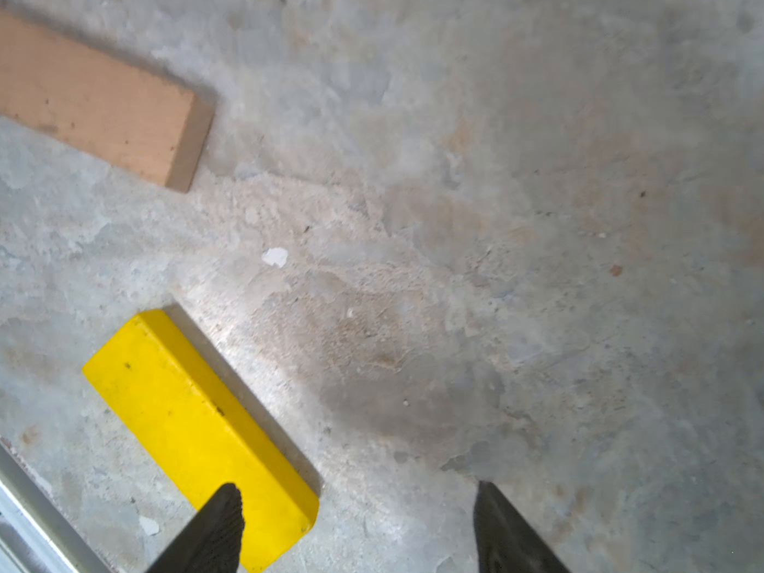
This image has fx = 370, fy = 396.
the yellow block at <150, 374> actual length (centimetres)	8.9
